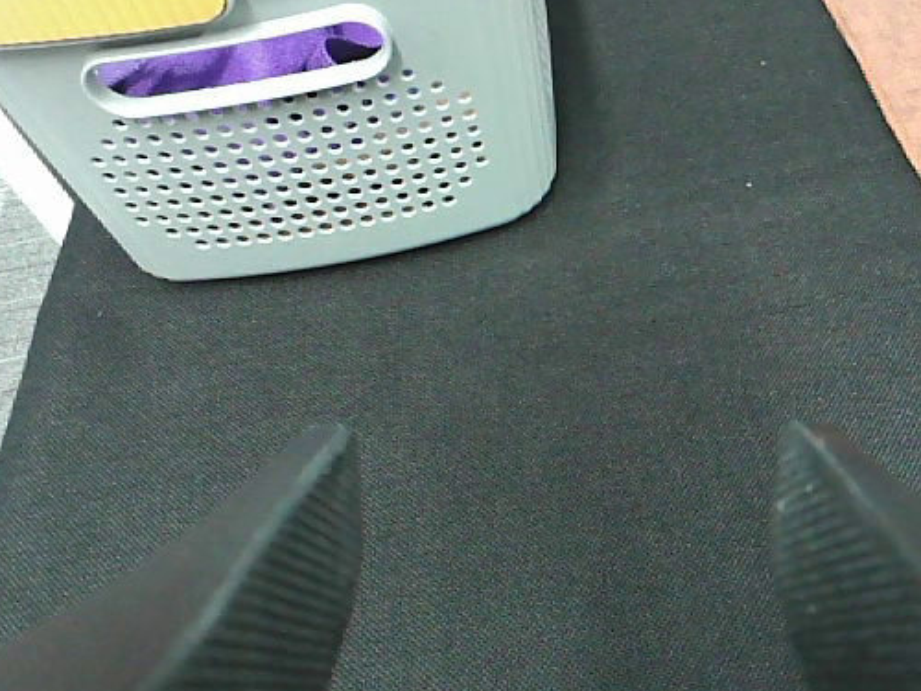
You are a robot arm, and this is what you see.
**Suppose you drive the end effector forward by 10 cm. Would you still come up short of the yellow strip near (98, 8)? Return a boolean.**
True

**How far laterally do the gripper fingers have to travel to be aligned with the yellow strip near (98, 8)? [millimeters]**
left by 164

